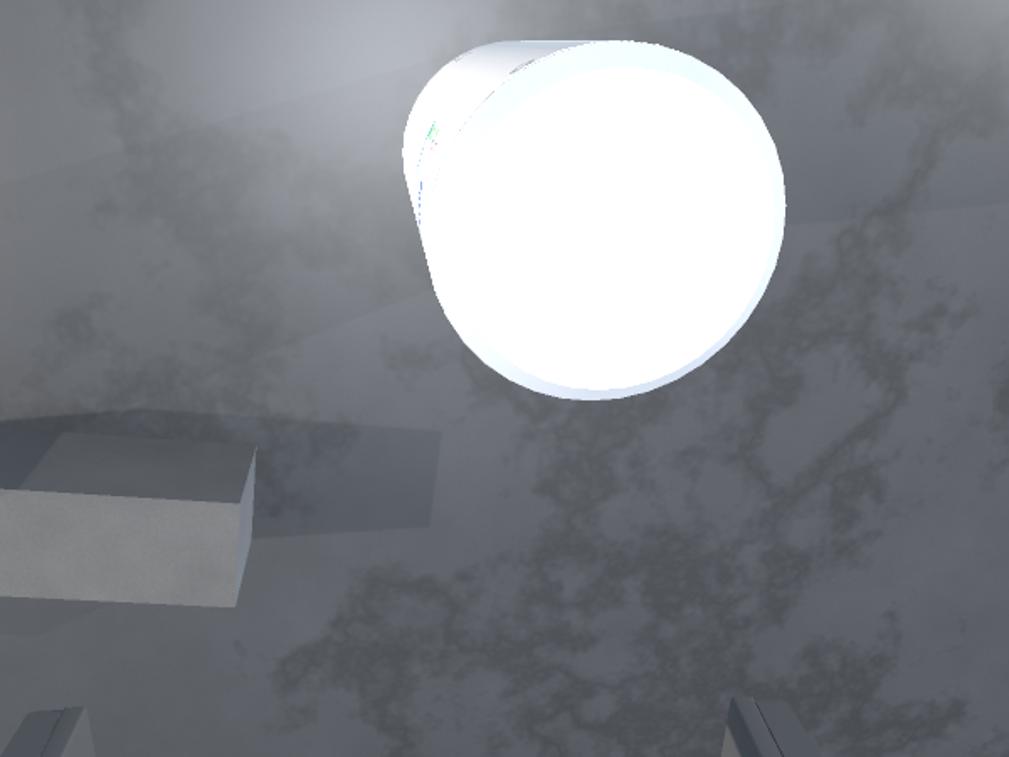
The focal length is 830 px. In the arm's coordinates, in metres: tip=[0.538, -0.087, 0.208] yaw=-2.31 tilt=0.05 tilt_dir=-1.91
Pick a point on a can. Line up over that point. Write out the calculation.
Can: pixel (592, 211)
Where the gripper would land: (384, 268)
Offset right in the image ≈ 0.036 m
Offset up in the image ≈ 0.042 m
Image right, in the arm's axes = (cos(yaw), sin(yaw)) = (cos(-2.31), sin(-2.31)) = (-0.674, -0.739)
Image up, in the arm's axes = (-sin(yaw), cos(yaw)) = (0.739, -0.674)
Move = offset right × image right + offset up × image up = 0.036 × (-0.674, -0.739) + 0.042 × (0.739, -0.674) = (0.007, -0.055) m
Target = tip + move = (0.538, -0.087) + (0.007, -0.055) = (0.545, -0.142) m
Length of the move = √(0.007² + (-0.055)²) = 0.055 m
Already lined up (within 0.02 m)? 0.055 ≥ 0.02, so no
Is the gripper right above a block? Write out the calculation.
Block: pixel (76, 517)
Where the gripper would land: (384, 268)
Offset right in the image ≈ -0.093 m
Offset up in the image ≈ -0.066 m
Image right, in the arm's axes = (cos(yaw), sin(yaw)) = (cos(-2.31), sin(-2.31)) = (-0.674, -0.739)
Image up, in the arm's axes = (-sin(yaw), cos(yaw)) = (0.739, -0.674)
Move = offset right × image right + offset up × image up = -0.093 × (-0.674, -0.739) + (-0.066) × (0.739, -0.674) = (0.014, 0.113) m
Target = tip + move = (0.538, -0.087) + (0.014, 0.113) = (0.552, 0.026) m
Length of the move = √(0.014² + 0.113²) = 0.114 m
Lined up (within 0.02 m)? 0.114 ≥ 0.02, so no
